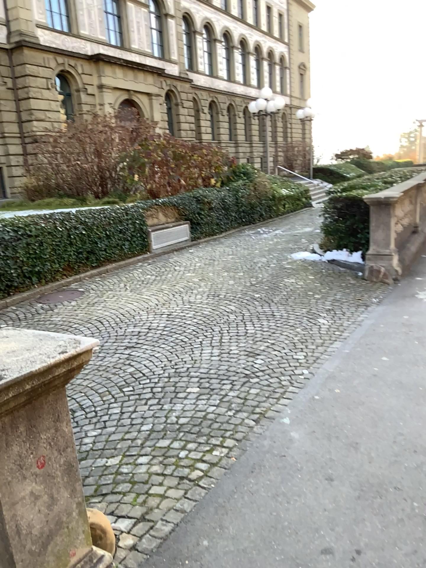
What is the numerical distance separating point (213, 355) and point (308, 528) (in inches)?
100

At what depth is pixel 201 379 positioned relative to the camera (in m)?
4.11

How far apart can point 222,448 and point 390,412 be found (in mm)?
1220

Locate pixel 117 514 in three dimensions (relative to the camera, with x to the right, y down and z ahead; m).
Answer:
(-0.47, 1.19, 2.35)

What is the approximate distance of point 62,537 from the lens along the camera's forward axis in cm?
173

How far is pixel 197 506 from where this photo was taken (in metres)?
2.40

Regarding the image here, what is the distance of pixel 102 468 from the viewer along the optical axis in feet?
9.25

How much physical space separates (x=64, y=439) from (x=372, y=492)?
5.41 ft

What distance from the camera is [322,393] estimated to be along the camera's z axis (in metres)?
3.61

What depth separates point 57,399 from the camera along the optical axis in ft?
5.51

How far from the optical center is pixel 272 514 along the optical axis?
2303 mm

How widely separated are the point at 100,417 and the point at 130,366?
3.51ft

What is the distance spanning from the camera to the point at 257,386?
3.85m

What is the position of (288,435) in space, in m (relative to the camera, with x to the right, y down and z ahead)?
(0.49, 1.02, 3.03)

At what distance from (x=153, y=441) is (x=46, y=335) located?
5.48 ft

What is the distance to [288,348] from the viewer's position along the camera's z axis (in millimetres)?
4633

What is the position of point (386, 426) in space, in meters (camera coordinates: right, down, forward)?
(1.14, 0.97, 3.07)
